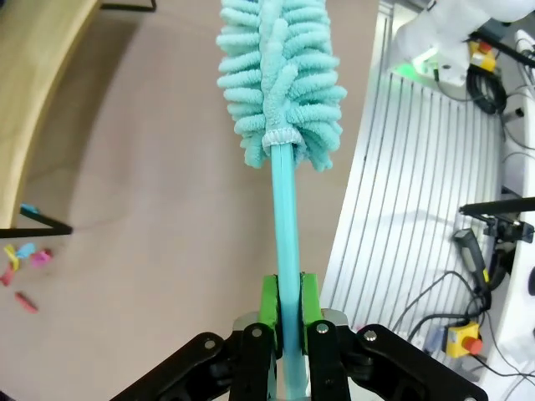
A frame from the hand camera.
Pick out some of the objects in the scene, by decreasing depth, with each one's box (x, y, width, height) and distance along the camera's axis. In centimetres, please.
black cable coil: [466, 64, 41, 50]; 67.2 cm
black metal clamp: [459, 197, 76, 46]; 60.9 cm
yellow toy piece: [446, 322, 36, 36]; 56.6 cm
pink toy piece: [30, 249, 23, 18]; 38.4 cm
blue toy piece: [16, 243, 21, 16]; 38.3 cm
yellow toy piece: [4, 244, 16, 28]; 37.6 cm
red toy piece: [15, 292, 23, 21]; 37.2 cm

